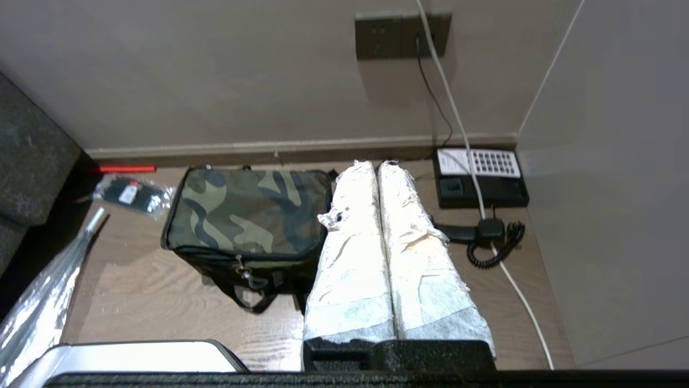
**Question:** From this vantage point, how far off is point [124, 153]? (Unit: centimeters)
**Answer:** 95 cm

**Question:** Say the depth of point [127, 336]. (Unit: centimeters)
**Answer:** 75 cm

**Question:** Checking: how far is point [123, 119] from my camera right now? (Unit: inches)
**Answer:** 34 in

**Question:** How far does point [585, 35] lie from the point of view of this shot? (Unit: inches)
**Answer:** 23 in

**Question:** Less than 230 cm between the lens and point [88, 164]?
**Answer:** Yes

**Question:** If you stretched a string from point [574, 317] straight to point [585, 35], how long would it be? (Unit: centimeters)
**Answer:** 51 cm

